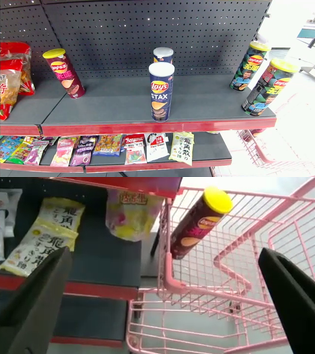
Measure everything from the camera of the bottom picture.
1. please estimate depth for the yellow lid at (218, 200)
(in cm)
It's roughly 49.8 cm from the lens.
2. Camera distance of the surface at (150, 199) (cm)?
68.2 cm from the camera.
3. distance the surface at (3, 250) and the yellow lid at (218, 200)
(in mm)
That's roughly 563 mm.
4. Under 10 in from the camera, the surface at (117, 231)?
nope
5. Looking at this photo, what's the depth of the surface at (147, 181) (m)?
Its depth is about 0.349 m.
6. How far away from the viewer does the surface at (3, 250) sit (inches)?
25.4 in from the camera.
